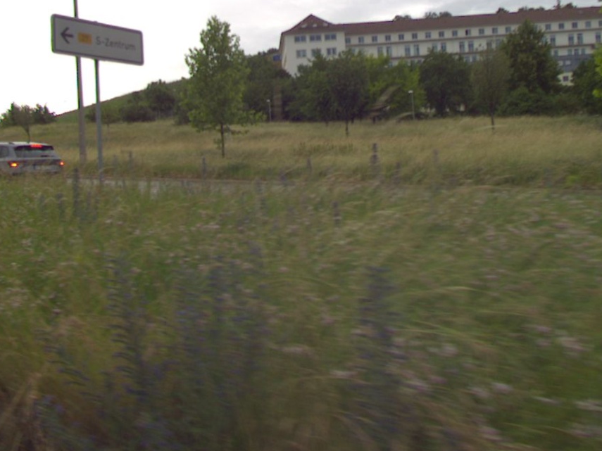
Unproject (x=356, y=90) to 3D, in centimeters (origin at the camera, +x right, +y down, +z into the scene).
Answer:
(404, -961, 5085)

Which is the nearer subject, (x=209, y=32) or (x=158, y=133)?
(x=209, y=32)

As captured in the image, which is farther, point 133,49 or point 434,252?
point 133,49

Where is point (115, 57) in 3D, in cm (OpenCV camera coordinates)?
(-314, -275, 1149)

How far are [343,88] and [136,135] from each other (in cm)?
3063

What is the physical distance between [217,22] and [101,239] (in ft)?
105

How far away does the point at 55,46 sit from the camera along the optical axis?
1054cm

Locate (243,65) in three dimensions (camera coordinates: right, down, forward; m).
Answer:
(-3.24, -8.67, 38.27)

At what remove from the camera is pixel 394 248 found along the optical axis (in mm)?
5582

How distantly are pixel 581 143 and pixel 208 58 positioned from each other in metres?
19.0

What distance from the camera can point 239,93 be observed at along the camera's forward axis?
39.2m

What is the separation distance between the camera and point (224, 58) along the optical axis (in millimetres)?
36372

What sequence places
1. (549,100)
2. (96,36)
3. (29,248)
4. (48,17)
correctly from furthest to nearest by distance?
(549,100)
(96,36)
(48,17)
(29,248)

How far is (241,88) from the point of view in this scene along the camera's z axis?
36693 millimetres

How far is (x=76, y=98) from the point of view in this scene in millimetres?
38623

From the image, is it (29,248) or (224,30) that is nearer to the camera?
(29,248)

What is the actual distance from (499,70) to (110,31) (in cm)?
3994

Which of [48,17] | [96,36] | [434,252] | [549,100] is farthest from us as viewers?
[549,100]

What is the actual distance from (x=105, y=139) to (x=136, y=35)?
61021 mm

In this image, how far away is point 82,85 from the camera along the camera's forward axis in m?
38.7

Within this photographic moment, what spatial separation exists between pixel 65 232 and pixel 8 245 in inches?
24.8

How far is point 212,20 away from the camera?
37171 millimetres

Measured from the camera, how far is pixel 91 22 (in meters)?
11.1
